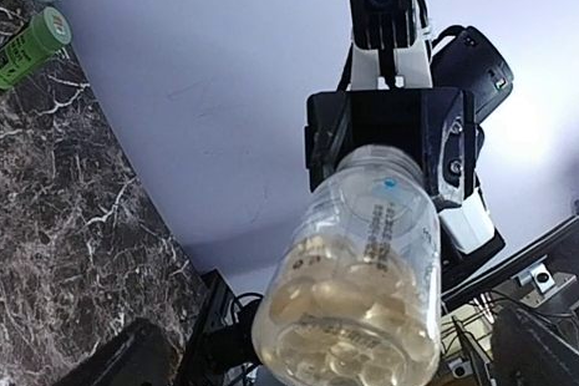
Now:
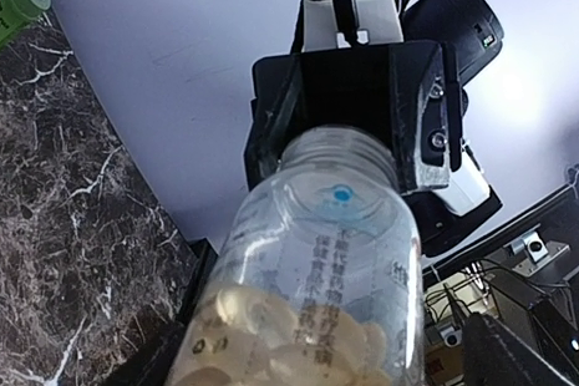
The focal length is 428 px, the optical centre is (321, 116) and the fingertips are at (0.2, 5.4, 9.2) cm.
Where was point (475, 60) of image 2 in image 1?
[489, 100]
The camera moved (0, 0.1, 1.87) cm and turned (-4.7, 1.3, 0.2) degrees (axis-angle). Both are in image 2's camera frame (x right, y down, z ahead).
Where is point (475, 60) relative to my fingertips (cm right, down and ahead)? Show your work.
In image 1: (489, 100)
Lens distortion: small
Without the rotation = (489, 100) rotated by (4.7, -1.3, -0.2) degrees = (479, 64)
Disparity in x = 479 - 475 = 4 px, too small to triangulate
Depth ~ 26.6 cm
Right of the camera ~ 10.0 cm
Down from the camera ~ -3.6 cm
Offset = (right, down, depth) - fingertips = (10.0, -3.6, 26.6) - (0.2, 5.4, 9.2) = (9.8, -9.0, 17.4) cm
Would the fingertips close on that exact spot? no
